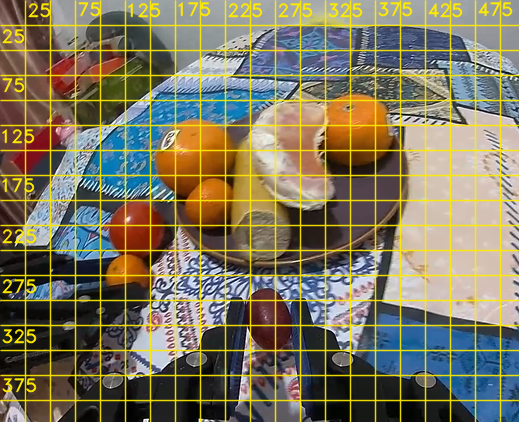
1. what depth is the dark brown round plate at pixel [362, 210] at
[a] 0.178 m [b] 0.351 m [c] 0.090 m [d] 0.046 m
a
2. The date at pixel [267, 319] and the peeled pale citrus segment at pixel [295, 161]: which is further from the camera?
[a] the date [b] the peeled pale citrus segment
b
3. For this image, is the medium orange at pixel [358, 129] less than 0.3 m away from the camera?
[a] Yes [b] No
a
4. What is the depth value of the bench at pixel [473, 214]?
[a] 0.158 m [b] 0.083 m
a
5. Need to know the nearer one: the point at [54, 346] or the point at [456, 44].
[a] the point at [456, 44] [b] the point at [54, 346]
b
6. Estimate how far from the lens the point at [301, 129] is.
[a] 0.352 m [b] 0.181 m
b
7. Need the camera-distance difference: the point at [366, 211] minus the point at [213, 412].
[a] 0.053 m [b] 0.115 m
b
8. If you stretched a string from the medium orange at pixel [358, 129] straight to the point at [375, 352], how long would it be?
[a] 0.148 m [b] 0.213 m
a
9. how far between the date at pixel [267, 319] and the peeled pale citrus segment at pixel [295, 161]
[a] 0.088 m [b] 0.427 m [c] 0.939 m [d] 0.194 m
a
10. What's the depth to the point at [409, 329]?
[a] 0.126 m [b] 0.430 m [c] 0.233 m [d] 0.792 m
a
